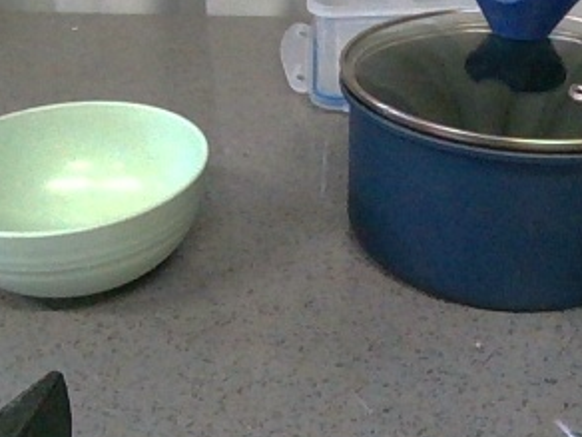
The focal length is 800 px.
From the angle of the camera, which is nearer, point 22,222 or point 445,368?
point 445,368

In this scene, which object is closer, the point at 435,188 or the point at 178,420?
the point at 178,420

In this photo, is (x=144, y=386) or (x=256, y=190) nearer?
(x=144, y=386)

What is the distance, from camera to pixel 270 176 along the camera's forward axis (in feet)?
1.582

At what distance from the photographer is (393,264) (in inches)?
15.15

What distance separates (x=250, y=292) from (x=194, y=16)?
1.468 feet

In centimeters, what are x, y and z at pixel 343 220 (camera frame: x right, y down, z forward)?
(2.9, 0.1, 43.7)

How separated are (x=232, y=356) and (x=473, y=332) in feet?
0.354

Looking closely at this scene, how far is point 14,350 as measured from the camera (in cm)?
35.1

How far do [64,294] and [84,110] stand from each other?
0.405 feet

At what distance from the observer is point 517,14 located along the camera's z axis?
0.353 m

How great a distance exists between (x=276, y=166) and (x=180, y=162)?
0.303ft

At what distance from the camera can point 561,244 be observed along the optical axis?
33.9 centimetres

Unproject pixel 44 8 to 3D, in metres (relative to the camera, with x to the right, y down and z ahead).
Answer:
(-0.243, -0.207, 0.790)

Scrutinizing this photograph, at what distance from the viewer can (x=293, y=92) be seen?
594 mm

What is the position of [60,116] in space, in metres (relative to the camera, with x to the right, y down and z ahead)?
(-0.125, -0.055, 0.435)

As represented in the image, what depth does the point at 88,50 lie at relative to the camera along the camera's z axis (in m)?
0.683

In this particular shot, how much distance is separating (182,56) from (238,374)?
39.4 centimetres

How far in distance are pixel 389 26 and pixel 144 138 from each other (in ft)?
0.479

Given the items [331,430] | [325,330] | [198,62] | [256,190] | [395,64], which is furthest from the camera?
[198,62]

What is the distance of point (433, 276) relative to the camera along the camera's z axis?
14.49 inches

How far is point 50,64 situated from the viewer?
2.153 ft

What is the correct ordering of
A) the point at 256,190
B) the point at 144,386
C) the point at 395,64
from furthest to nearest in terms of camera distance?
the point at 256,190
the point at 395,64
the point at 144,386
